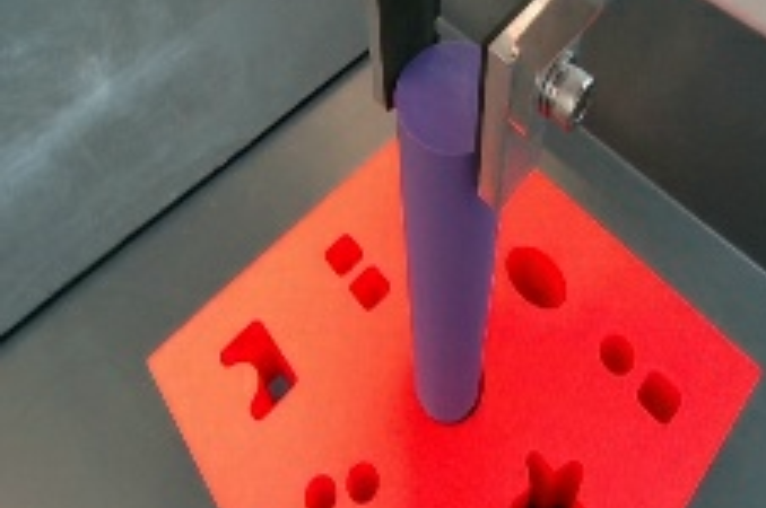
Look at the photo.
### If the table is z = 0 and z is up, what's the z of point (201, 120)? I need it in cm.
~2.4 cm

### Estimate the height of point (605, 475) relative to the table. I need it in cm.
~4.9 cm

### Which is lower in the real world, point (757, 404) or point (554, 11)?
point (757, 404)

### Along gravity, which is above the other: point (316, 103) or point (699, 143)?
point (699, 143)

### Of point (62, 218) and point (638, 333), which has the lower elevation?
point (62, 218)

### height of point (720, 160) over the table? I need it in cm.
~3.6 cm

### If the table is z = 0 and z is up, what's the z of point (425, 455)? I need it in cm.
~4.8 cm

